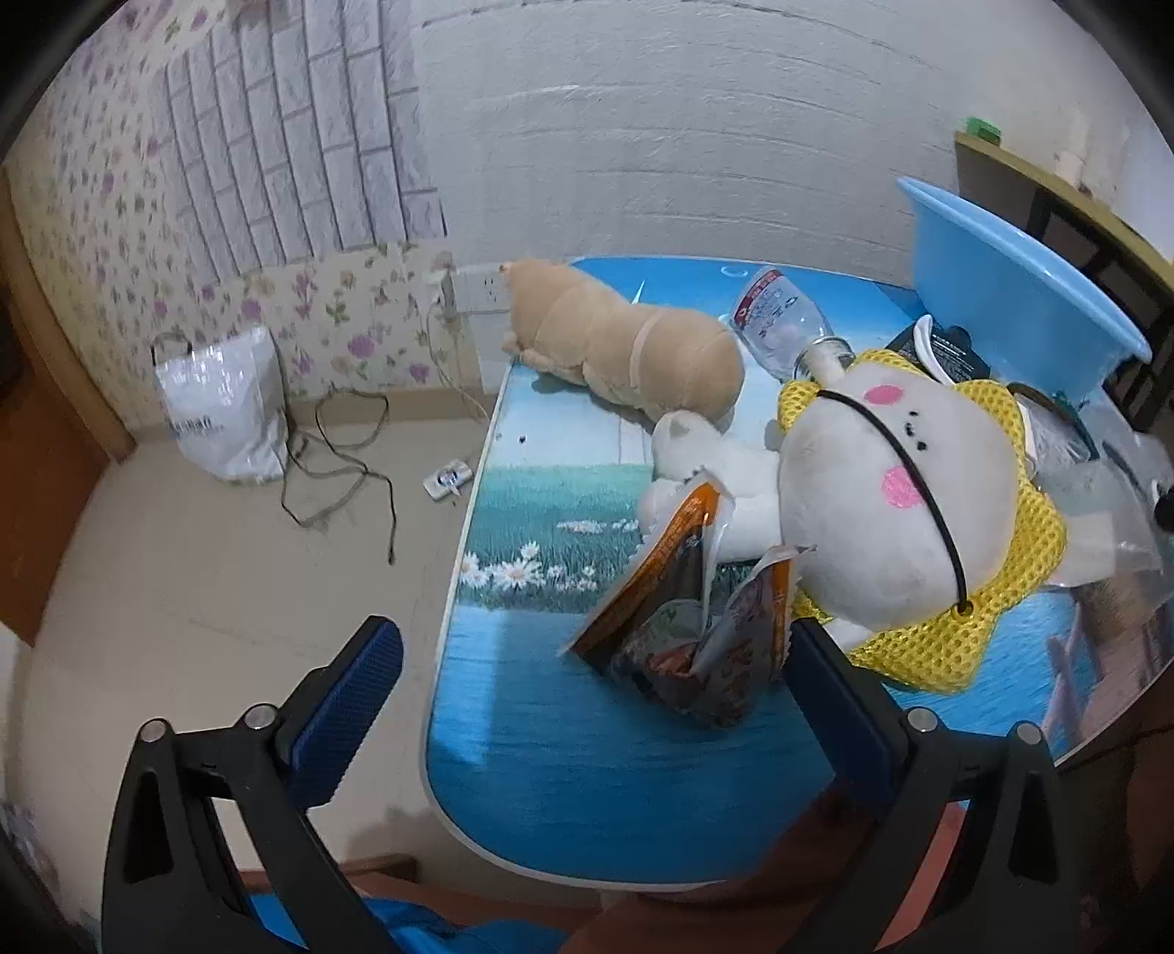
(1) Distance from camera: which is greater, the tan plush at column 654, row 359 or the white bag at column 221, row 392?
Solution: the white bag
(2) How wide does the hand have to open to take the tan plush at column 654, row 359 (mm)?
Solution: 39 mm
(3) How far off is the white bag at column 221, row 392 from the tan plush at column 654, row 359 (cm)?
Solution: 106.9 cm
